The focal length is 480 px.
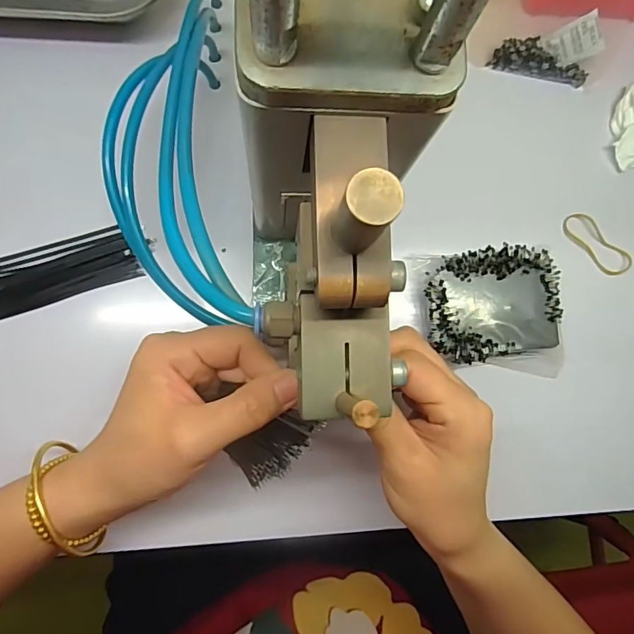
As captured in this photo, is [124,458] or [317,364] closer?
[317,364]

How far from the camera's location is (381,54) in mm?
131

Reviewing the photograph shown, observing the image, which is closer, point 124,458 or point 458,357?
point 124,458

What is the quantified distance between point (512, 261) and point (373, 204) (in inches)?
9.02

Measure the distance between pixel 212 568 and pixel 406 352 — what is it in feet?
1.27

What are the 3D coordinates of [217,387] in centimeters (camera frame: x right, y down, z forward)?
(-5.0, 3.5, 24.5)

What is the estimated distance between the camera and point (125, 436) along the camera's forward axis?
0.22 m

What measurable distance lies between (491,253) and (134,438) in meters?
0.23

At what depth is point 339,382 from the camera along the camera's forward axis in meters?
0.16

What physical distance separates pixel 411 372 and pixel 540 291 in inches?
5.46

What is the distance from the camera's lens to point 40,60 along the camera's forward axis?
0.56 meters

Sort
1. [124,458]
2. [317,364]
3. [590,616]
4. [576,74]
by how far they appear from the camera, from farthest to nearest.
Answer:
[590,616], [576,74], [124,458], [317,364]

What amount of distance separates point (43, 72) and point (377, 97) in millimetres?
599

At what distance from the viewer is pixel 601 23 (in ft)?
1.03

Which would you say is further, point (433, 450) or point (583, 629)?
point (583, 629)

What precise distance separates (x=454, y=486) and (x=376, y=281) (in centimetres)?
13.0

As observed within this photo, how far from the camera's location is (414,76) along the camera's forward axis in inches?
5.14

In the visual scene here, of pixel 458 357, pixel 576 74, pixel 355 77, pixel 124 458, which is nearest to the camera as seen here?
pixel 355 77

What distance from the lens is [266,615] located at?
33.5cm

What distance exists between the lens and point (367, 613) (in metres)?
0.39

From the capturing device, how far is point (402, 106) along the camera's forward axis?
0.13 m

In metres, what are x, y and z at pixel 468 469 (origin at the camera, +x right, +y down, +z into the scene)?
(0.071, 0.071, 0.223)

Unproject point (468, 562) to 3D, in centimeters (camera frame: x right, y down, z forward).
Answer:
(7.8, 12.6, 24.8)
